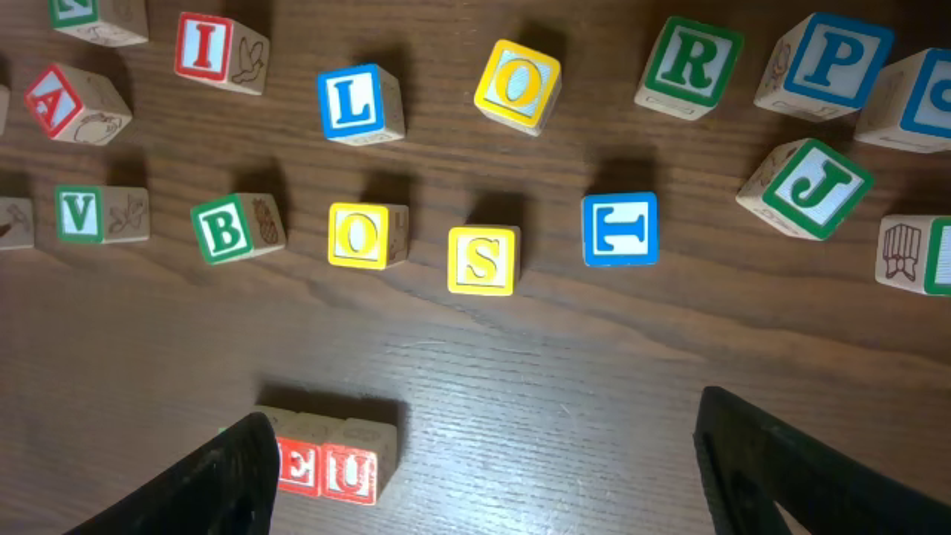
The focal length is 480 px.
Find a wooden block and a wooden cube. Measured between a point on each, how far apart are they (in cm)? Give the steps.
Wooden block: pixel (520, 83), depth: about 20.4 cm
Wooden cube: pixel (807, 186), depth: about 18.8 cm
Offset across the image: about 12.0 cm
Depth offset = 20.4 - 18.8 = 1.6 cm
Distance = sqrt(offset across the image^2 + depth offset^2) = sqrt(12.0^2 + 1.6^2) = 12.1 cm
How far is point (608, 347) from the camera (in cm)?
24.1
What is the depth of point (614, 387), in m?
0.242
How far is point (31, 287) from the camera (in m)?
0.308
